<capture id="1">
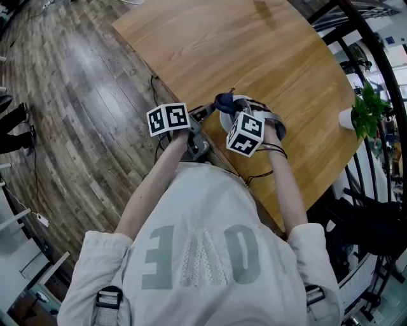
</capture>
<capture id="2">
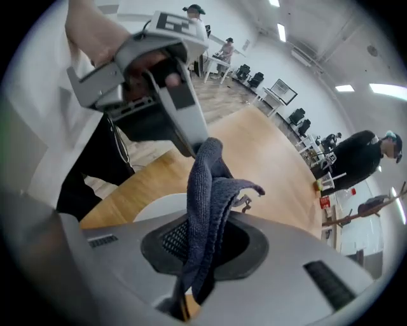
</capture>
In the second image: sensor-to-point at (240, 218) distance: 77 mm
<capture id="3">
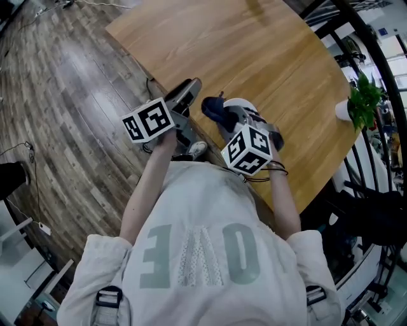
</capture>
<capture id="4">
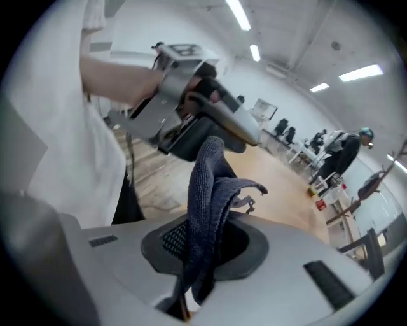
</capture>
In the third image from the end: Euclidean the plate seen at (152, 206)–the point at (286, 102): 3498 mm
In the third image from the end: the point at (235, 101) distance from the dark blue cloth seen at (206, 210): 3141 mm
